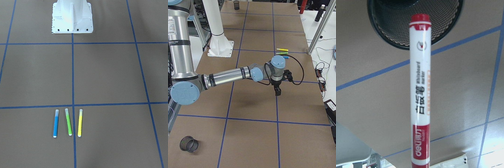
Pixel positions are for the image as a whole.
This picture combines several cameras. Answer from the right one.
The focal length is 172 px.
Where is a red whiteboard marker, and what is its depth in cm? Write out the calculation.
Location: (420, 93)
Endpoints: (410, 95), (430, 95)
Span in the image = 430 - 410 = 20 px
Real span ≈ 1.4 cm
Depth = focal length × real span / span in the image = 172 × 1.4 / 20 = 12.0 cm
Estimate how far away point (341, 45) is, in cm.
28.8
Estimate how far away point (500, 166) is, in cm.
123.8
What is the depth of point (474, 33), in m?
0.323
